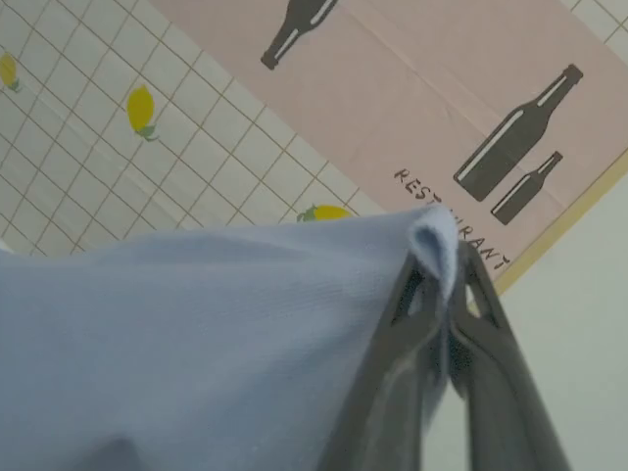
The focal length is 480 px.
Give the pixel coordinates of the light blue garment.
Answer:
(93,386)

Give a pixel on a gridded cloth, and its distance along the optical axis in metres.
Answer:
(220, 141), 0.625 metres

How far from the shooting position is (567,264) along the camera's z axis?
67.7 centimetres

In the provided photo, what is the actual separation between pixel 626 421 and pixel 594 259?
28.4 centimetres

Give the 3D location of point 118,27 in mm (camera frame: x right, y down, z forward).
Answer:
(-231, -251, 632)

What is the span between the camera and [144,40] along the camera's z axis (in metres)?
0.624

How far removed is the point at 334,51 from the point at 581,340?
0.565m

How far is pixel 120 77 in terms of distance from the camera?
648mm

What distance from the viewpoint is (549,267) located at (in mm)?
688

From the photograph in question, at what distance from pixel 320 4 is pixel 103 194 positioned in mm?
378

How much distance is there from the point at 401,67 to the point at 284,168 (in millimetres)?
186

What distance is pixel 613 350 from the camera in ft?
2.251

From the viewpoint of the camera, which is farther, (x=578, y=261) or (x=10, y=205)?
(x=10, y=205)

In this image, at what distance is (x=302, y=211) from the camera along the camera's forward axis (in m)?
0.614

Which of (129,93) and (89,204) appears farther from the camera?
(89,204)

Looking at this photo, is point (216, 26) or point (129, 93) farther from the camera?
point (129, 93)

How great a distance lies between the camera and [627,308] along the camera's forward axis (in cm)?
66.3

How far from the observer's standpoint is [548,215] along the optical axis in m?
0.511

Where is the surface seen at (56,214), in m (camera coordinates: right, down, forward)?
(-0.336, -0.029, 0.737)
